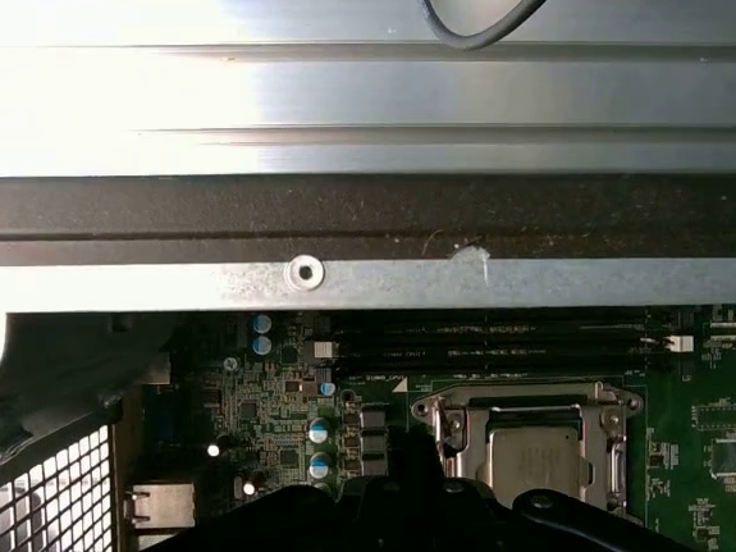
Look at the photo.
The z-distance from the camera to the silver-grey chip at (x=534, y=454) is 21.5 centimetres.
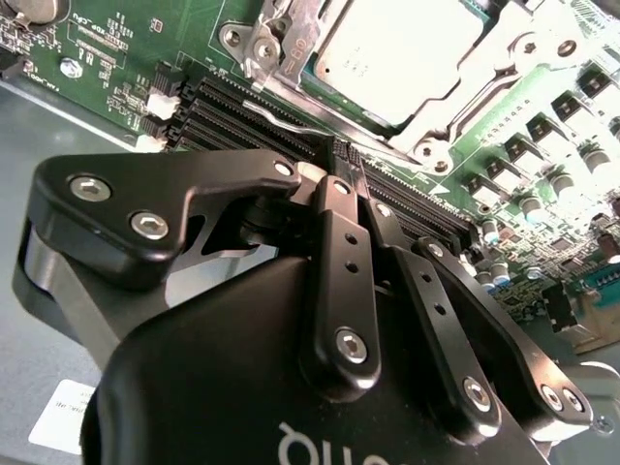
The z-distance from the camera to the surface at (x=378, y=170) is 16.7 centimetres.
